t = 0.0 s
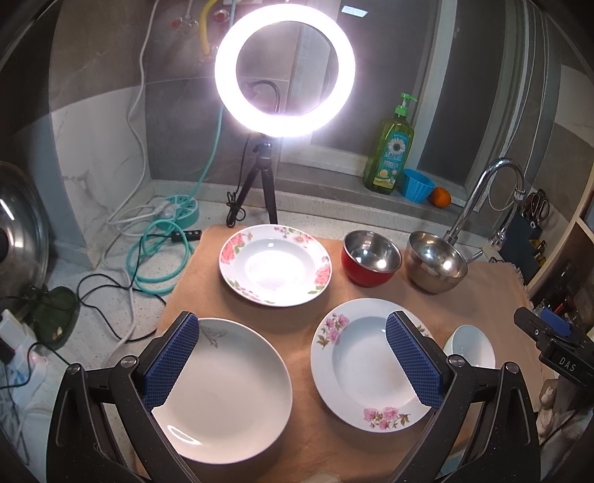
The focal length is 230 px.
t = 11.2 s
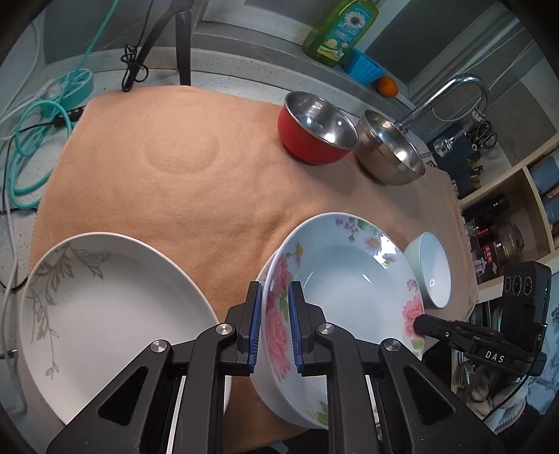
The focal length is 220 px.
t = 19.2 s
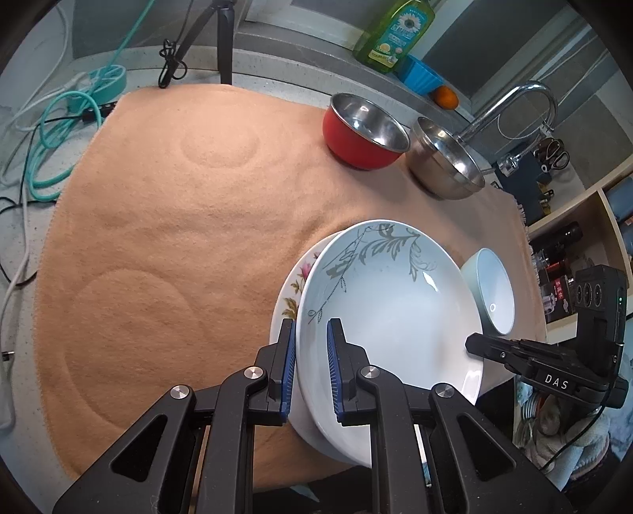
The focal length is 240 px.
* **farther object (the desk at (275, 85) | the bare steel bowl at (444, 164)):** The desk
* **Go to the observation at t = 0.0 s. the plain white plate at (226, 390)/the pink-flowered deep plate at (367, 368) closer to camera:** The plain white plate
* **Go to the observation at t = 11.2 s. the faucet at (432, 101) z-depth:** 11 in
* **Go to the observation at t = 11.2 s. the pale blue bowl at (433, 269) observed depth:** 10 in
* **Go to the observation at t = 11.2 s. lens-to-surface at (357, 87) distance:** 16 in
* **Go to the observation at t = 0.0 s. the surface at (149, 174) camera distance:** 20 in
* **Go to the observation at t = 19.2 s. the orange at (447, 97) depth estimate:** 17 in
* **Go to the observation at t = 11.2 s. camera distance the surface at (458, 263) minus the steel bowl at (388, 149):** 6 in
